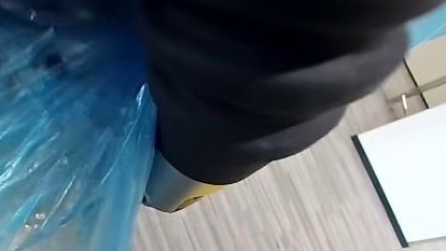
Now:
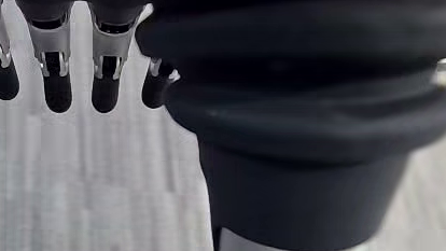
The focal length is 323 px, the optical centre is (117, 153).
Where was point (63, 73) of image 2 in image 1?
moved
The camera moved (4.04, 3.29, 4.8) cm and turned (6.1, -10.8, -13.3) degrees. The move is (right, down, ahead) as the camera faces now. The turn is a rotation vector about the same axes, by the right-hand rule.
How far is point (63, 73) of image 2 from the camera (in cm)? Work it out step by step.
In image 1: it moved, so can't triangulate
Depth ~ 16.3 cm
